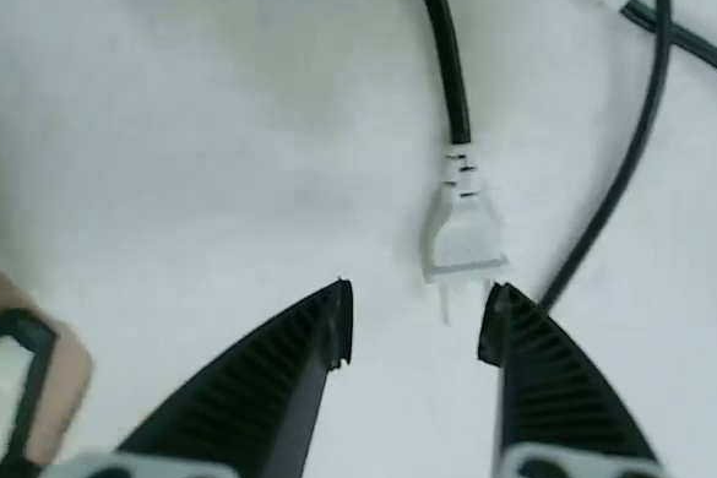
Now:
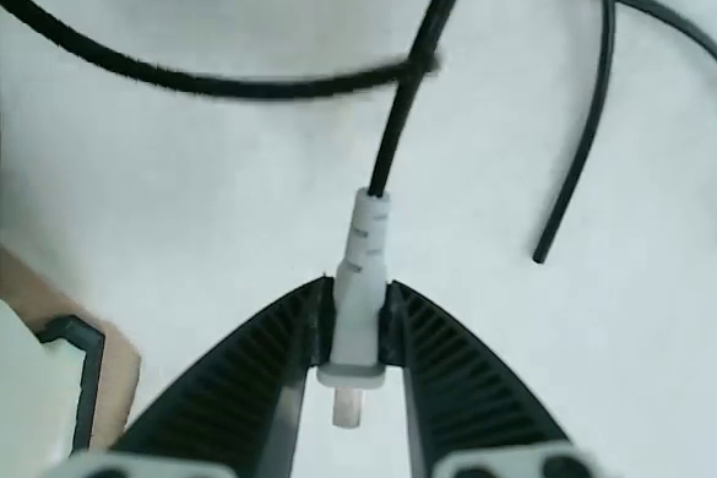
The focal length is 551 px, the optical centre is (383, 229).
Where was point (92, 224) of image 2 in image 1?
[54, 216]
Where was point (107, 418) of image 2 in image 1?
[51, 423]
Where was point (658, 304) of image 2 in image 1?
[665, 374]
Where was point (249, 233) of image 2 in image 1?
[229, 246]
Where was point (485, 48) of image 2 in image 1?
[518, 77]
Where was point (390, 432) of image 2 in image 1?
[357, 472]
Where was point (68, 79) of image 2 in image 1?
[42, 52]
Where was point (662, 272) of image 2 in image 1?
[674, 341]
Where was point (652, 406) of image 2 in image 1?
hidden
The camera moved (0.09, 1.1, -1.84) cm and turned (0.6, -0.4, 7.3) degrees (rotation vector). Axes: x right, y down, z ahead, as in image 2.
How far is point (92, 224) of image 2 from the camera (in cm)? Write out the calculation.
In image 1: (54, 216)
Lens distortion: small
Without the rotation = (54, 216) rotated by (-0.6, 0.4, -7.3) degrees = (60, 263)
Parallax in y = 263 − 224 = 39 px
Pixels from centre = 263 − 229 = 34 px
Depth = (focal length × move down − pixels from centre × move ahead) ÷ parallax = (551 × 1.1 − 34 × (-1.84)) ÷ 39 = (606.1 − (-62.56)) ÷ 39 = 668.66 ÷ 39 = 17.1 cm
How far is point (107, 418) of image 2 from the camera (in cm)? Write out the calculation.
In image 1: (51, 423)
Lens distortion: small
Without the rotation = (51, 423) rotated by (-0.6, 0.4, -7.3) degrees = (83, 469)
Parallax in y = 469 − 418 = 51 px
Pixels from centre = 469 − 229 = 240 px
Depth = (focal length × move down − pixels from centre × move ahead) ÷ parallax = (551 × 1.1 − 240 × (-1.84)) ÷ 51 = (606.1 − (-441.6)) ÷ 51 = 1047.7 ÷ 51 = 20.5 cm
